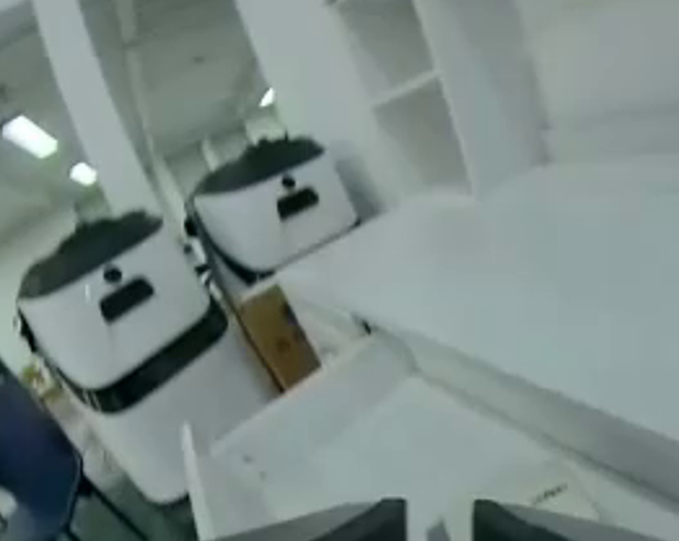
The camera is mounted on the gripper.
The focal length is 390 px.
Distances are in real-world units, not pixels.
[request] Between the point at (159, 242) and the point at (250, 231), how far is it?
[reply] Approx. 0.31 m.
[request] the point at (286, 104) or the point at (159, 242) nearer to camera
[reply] The point at (159, 242).
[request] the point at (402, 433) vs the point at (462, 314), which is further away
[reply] The point at (402, 433).
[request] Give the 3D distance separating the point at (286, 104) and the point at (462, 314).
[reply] Approx. 1.89 m.
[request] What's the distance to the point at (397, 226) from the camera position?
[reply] Approx. 0.78 m.
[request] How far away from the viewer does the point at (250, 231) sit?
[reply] Approx. 1.40 m.
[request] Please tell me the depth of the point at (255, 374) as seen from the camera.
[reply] Approx. 1.34 m.
